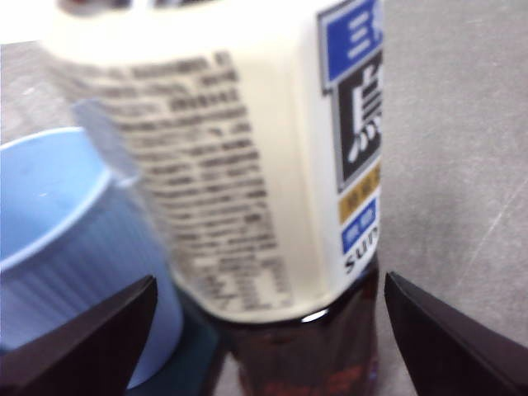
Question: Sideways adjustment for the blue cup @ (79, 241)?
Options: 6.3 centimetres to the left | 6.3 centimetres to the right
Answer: 6.3 centimetres to the left

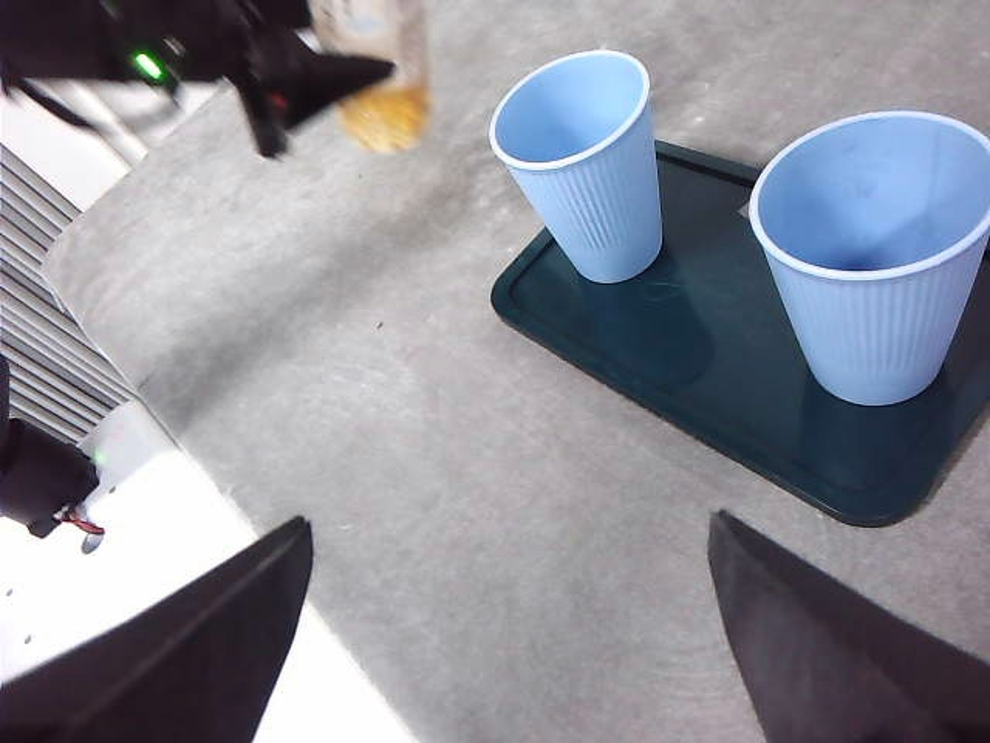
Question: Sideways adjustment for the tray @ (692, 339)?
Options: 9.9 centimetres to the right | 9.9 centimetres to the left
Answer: 9.9 centimetres to the right

